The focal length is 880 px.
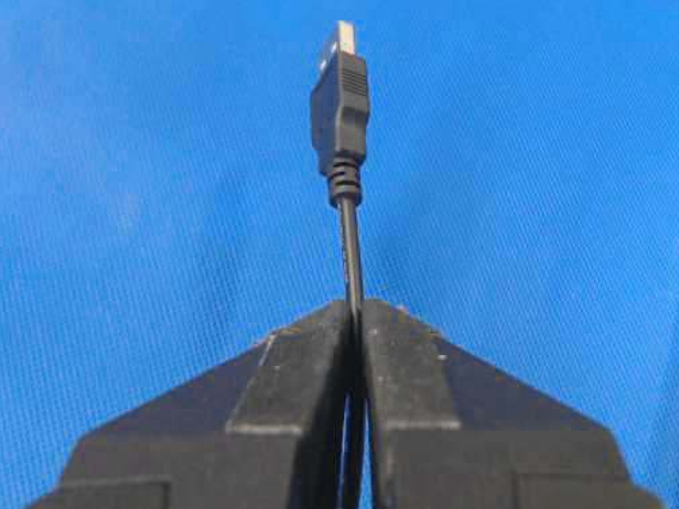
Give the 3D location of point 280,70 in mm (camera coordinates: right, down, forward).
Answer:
(-18, -55, 264)

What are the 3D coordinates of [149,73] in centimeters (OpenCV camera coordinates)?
(-5.5, -5.2, 25.9)

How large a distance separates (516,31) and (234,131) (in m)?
0.10

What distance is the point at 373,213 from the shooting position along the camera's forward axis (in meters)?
0.24

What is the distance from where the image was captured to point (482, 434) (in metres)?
0.09

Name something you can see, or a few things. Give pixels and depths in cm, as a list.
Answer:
- small plug (342, 91): 15.4 cm

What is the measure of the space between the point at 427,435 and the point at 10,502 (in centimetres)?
13.5

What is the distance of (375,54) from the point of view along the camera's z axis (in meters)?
0.27

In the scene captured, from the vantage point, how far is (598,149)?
26.2 centimetres

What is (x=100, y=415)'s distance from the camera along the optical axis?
0.672 ft

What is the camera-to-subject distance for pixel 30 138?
0.24m

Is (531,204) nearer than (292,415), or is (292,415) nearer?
(292,415)

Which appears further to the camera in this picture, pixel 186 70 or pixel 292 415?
pixel 186 70

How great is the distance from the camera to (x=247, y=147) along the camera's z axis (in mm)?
249

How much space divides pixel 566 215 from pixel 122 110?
0.424 ft

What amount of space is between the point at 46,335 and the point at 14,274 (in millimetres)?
20

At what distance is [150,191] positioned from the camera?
0.783ft

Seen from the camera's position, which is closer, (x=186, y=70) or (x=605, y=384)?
(x=605, y=384)
